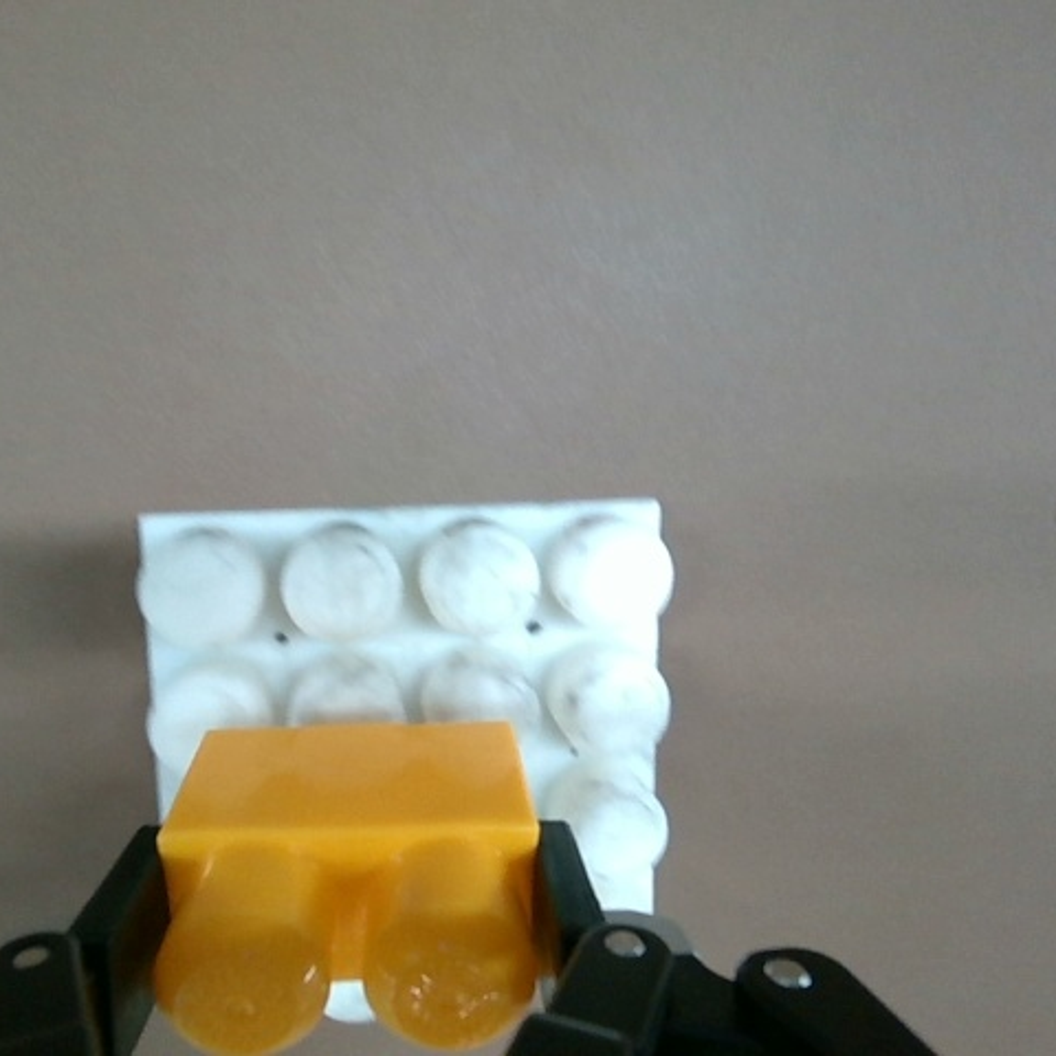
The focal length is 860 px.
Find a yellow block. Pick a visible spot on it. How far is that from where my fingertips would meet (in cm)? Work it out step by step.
Where the fingertips would meet: at (356, 859), depth ≈ 16.4 cm
Yellow block: at (355, 821), depth ≈ 14.2 cm
Ahead = object depth − fingertip depth = 14.2 − 16.4 = -2.2 cm
Right of the fingertips ≈ 0.1 cm
Down from the fingertips ≈ -1.5 cm
Straight-line distance = √(ahead² + right² + down²) = √((-2.2)² + 0.1² + (-1.5)²) = 2.7 cm
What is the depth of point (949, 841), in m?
0.24
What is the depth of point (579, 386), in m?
0.21
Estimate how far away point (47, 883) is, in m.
0.22
